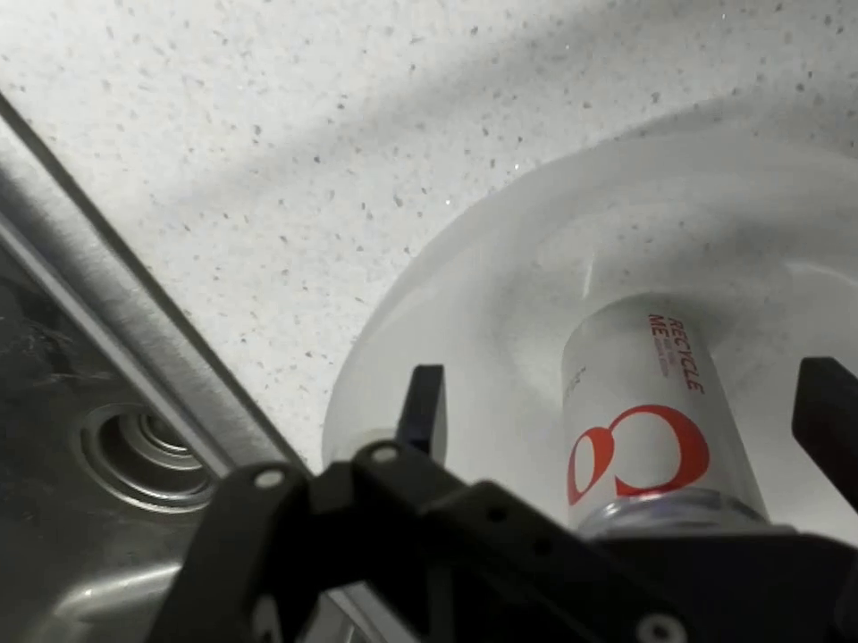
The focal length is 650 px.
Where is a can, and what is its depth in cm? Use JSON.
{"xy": [660, 476], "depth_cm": 18.0}
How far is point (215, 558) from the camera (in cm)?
8.8
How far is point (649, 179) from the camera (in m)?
0.225
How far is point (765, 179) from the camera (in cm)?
22.3
